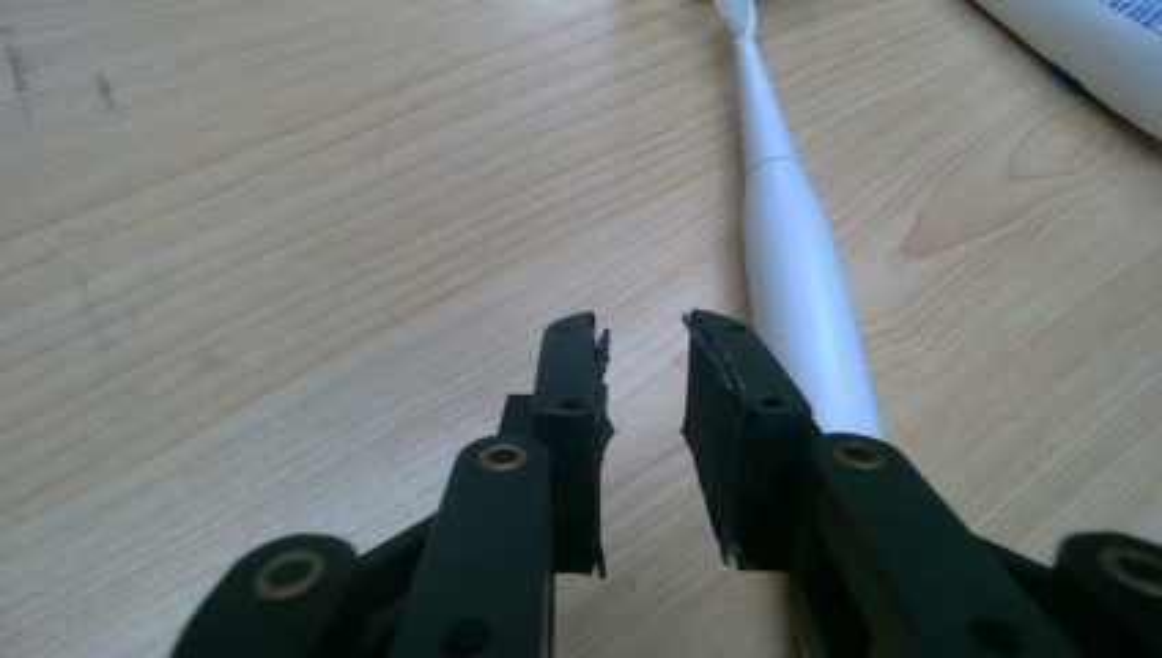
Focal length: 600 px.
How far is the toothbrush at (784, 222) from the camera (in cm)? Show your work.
Actual size: about 2.1 cm
Opposite edges: (744, 234), (823, 212)
Size in pixels = sqrt((823 - 744)^2 + (234 - 212)^2) = 82 px
Distance from the camera = focal length * actual size / size in pixels = 600 * 2.1 / 82 = 15.4 cm
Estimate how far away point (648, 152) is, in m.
0.189
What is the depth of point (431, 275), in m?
0.164
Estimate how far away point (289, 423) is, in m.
0.144
